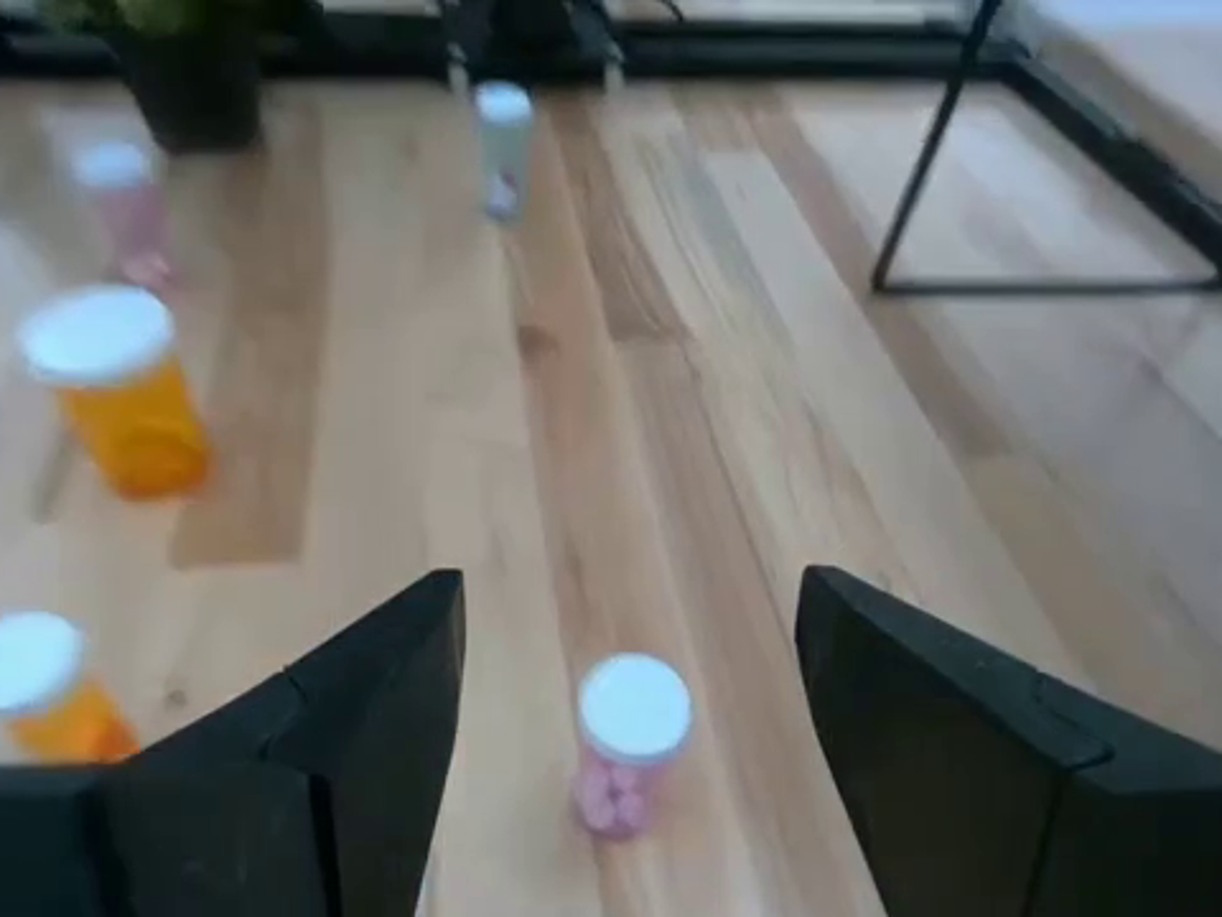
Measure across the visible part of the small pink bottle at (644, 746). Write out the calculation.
Real size: about 2.2 cm
Opposite edges: (584, 743), (680, 749)
Size in pixels = sqrt((680 - 584)^2 + (749 - 743)^2) = 96 px
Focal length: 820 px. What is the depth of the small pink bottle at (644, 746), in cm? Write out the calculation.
Distance from the camera = focal length * real size / size in pixels = 820 * 2.2 / 96 = 18.8 cm
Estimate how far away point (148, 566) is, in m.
0.285
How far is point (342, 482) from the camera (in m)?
0.317
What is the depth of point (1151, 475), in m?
0.344
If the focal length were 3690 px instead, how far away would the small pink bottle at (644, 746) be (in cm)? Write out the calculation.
Distance from the camera = focal length * real size / size in pixels = 3690 * 2.2 / 96 = 84.6 cm
